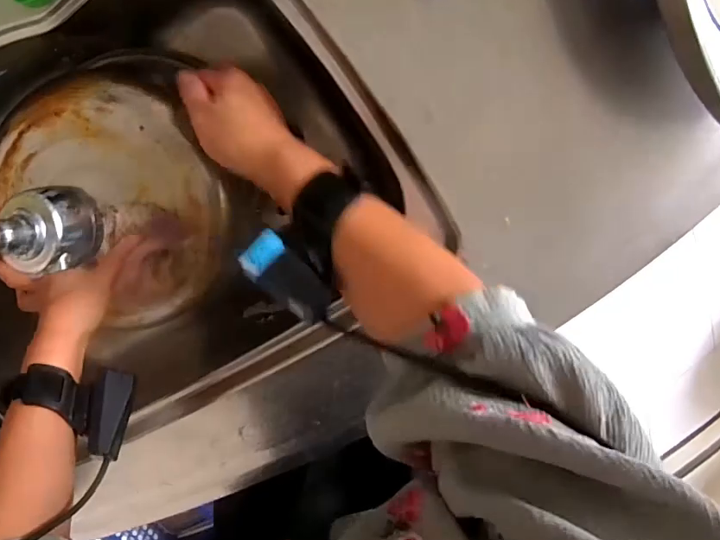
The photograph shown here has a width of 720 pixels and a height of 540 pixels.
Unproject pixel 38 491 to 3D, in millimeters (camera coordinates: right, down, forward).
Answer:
(-201, 152, 282)

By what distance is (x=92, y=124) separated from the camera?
369mm

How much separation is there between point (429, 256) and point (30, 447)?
0.285 metres

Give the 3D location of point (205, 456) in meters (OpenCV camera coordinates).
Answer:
(-0.133, 0.171, 0.448)

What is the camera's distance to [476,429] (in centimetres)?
21.9

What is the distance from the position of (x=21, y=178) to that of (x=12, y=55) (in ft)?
0.643

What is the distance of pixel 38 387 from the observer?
0.320 m

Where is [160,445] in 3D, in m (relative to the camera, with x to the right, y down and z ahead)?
(-0.177, 0.165, 0.449)

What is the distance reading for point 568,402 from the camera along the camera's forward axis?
235 mm

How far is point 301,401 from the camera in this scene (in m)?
0.439

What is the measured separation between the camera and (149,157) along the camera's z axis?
1.266 feet

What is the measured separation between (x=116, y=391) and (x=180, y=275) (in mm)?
112

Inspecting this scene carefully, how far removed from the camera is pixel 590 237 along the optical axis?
0.399m

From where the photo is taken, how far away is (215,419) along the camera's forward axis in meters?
0.440

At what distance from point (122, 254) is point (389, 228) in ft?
0.746

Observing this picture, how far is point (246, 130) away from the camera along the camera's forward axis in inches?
13.44
